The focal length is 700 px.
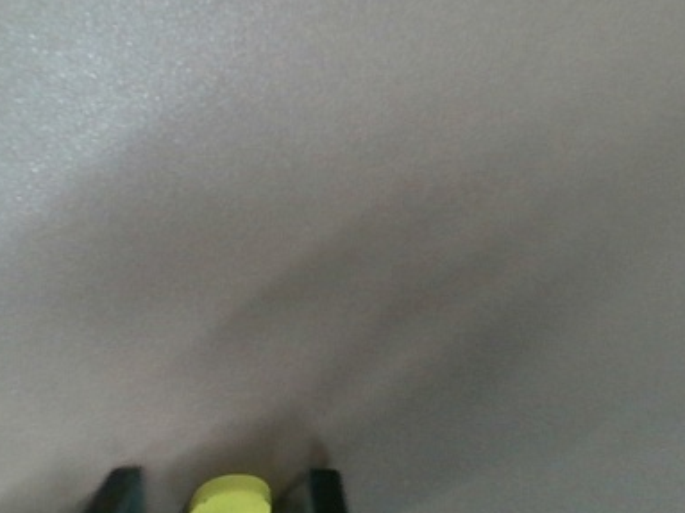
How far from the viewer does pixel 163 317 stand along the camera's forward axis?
146mm

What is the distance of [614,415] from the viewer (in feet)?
0.54

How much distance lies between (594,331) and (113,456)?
0.364ft

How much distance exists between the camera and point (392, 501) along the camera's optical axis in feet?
0.53

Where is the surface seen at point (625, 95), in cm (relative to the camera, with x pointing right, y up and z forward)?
(6.1, 3.5, 15.6)

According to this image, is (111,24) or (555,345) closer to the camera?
(111,24)

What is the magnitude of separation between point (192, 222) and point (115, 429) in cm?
4.9

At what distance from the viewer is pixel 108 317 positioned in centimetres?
14.4

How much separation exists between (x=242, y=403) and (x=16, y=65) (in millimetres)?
86

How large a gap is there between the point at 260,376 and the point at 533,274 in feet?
0.21

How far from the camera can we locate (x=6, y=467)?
0.14 metres

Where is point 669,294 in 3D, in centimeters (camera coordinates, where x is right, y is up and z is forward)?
(7.3, -0.8, 16.4)

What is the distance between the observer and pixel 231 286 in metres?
0.15

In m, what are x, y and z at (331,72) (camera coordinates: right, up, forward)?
(-0.003, 0.039, 0.145)

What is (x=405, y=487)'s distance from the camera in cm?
16.0

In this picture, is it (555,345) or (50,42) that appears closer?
(50,42)

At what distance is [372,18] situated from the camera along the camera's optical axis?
0.14 m

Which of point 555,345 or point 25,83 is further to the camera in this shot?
point 555,345

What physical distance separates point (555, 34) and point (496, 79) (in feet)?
0.05

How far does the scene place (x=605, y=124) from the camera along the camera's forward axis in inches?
6.16

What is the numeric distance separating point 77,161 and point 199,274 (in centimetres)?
3.5
